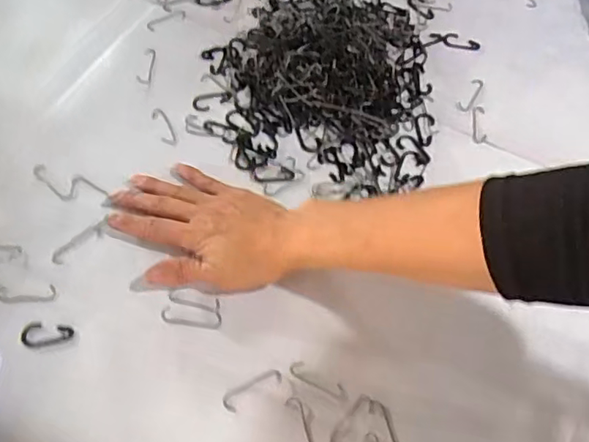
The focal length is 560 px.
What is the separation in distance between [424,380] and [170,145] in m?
0.288

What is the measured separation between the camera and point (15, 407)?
38.1 centimetres

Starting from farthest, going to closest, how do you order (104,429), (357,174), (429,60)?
(429,60), (357,174), (104,429)

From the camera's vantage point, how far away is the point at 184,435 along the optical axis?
377 mm

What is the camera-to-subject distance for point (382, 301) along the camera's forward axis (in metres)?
0.418

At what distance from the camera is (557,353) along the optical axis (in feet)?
1.341

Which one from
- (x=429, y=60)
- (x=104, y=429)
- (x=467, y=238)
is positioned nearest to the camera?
(x=467, y=238)

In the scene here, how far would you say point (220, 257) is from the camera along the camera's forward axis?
0.406 m

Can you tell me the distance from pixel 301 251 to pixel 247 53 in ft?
0.767

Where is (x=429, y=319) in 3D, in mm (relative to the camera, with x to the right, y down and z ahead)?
(101, 73, 414)

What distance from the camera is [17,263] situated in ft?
1.423

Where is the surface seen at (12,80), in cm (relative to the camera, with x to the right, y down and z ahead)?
(-26.3, -13.1, 52.0)

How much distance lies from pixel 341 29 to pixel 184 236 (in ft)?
0.813

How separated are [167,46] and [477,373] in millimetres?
409

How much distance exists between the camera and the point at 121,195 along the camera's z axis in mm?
455

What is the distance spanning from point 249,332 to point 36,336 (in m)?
0.155

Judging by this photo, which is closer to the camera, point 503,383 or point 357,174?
point 503,383

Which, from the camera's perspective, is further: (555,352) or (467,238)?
(555,352)

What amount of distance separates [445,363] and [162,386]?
20.4 cm

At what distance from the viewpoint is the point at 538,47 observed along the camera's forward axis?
1.813 ft

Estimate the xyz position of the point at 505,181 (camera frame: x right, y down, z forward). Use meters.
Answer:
(0.127, -0.024, 0.335)

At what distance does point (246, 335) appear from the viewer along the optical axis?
0.410 meters
